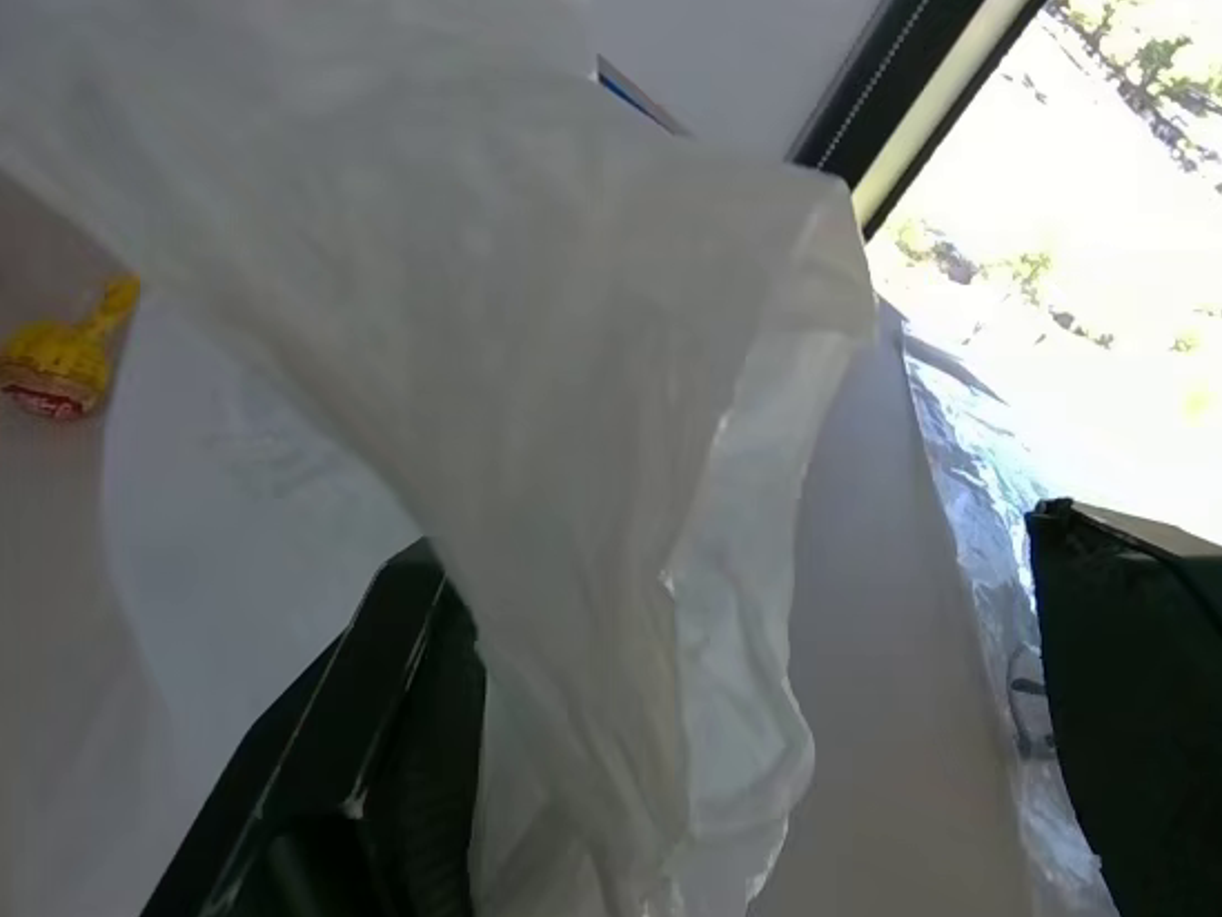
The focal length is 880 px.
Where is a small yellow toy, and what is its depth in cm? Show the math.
Pixel: (54, 368)
Opposite edges: (62, 324), (102, 396)
Size in pixels = √((102 - 62)² + (396 - 324)²) = 82 px
True size ≈ 2.2 cm
Depth = focal length × true size / size in pixels = 880 × 2.2 / 82 = 23.6 cm
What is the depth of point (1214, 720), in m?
0.067
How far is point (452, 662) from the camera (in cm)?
7.3
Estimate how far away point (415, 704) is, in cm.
6.6
